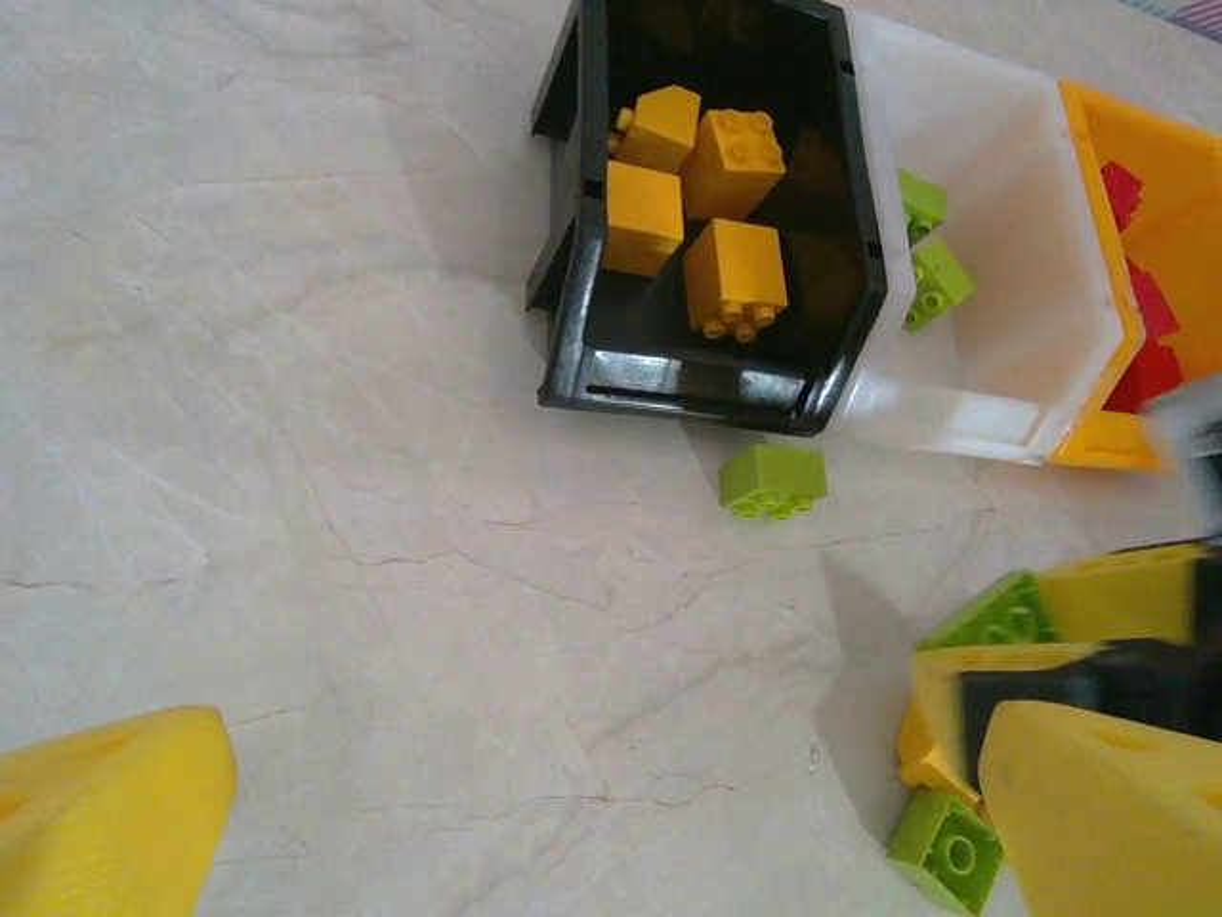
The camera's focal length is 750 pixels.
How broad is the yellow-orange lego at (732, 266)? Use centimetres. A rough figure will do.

4cm.

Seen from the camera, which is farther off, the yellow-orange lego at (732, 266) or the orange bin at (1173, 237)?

The orange bin.

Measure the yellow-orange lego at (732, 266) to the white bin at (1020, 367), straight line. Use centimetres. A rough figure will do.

15cm.

